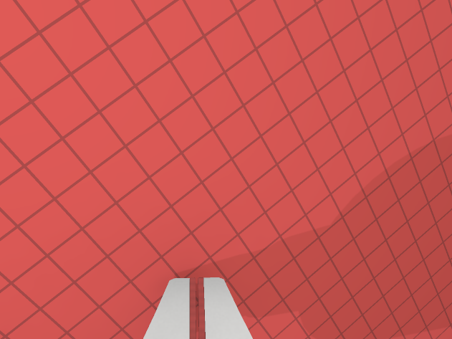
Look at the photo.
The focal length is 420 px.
Q1. What about point (400, 130), within 4.3 inches of the jaw tips? Yes or no?
A1. Yes.

Q2. The distance from the gripper fingertips to point (156, 9) is what (inches)?
A2. Around 2.8 inches.

Q3. Tell me the gap between the fingertips and point (134, 169). (Unit: inches)
A3. Around 1.5 inches.

